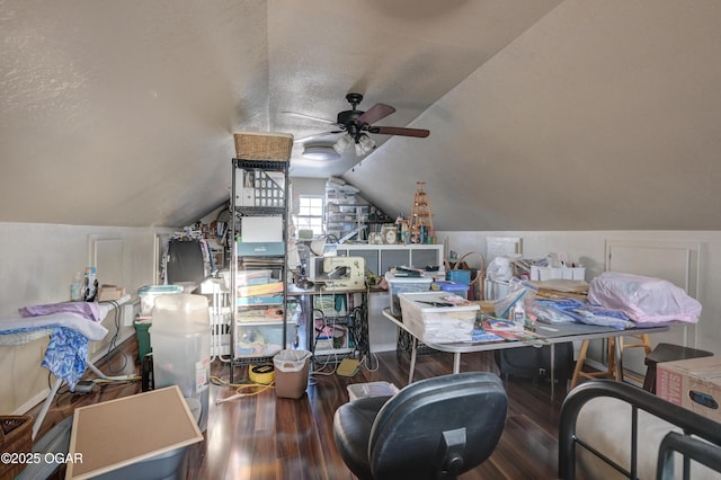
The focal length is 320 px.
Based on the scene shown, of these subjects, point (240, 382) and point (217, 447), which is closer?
point (217, 447)

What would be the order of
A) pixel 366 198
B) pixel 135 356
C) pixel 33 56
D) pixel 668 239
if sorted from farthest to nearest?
1. pixel 366 198
2. pixel 135 356
3. pixel 668 239
4. pixel 33 56

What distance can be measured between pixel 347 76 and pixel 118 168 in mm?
1890

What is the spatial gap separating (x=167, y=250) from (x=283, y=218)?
10.5 feet

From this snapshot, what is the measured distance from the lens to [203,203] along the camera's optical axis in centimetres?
566

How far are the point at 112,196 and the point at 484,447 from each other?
3.25 m

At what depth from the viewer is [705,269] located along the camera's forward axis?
91.7 inches

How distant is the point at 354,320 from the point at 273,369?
3.04ft

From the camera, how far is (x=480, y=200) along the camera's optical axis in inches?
166

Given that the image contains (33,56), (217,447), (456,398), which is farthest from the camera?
(217,447)

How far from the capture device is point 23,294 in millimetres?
2172

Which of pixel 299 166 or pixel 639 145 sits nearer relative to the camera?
pixel 639 145

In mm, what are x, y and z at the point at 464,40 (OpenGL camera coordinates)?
(689, 1323, -2131)

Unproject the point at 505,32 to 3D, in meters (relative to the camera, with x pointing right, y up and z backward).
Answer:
(0.92, 1.32, -2.04)

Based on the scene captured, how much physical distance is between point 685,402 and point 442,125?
2.84m

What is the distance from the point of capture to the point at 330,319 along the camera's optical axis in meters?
3.35

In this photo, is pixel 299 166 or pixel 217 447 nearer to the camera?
pixel 217 447

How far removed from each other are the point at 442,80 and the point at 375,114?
659mm

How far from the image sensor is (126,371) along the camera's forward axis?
298 cm

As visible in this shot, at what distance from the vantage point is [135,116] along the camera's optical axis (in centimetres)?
196

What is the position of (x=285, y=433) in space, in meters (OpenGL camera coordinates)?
(-0.48, -1.25, -2.08)

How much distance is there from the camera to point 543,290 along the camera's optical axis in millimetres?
2734

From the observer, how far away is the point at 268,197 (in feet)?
9.56
